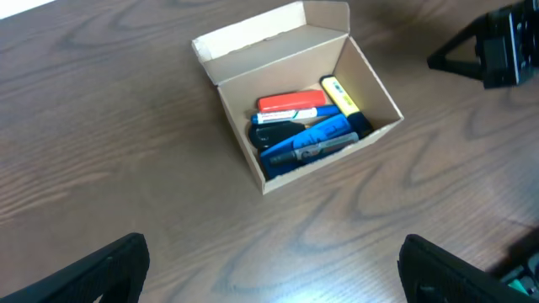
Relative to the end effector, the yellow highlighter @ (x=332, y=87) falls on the right.
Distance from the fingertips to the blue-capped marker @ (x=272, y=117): thirty-one centimetres.
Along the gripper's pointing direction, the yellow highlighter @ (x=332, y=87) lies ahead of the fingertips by thirty-six centimetres.
